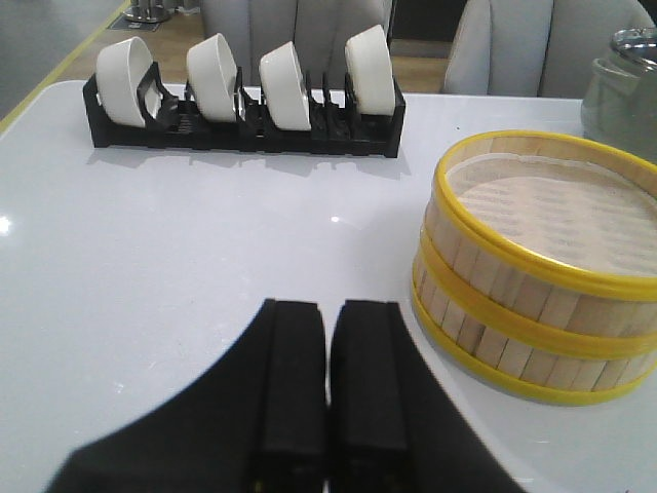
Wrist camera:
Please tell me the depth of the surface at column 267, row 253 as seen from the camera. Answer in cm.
Approx. 51.4 cm
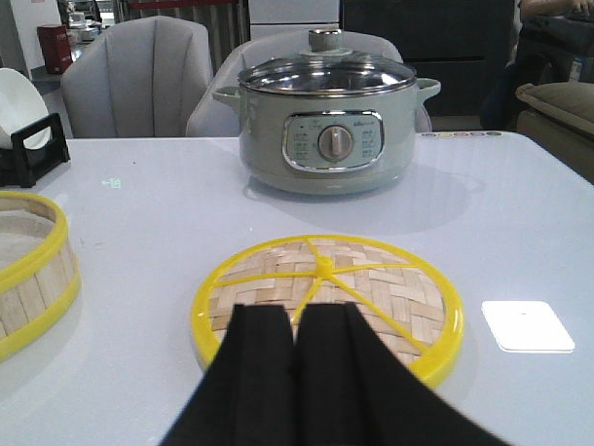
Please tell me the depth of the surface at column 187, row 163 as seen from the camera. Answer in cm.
Approx. 75.9 cm
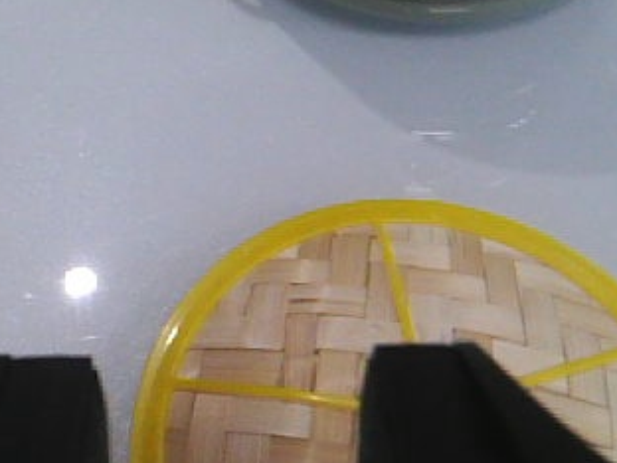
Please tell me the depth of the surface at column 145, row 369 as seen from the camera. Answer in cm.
Approx. 39.5 cm
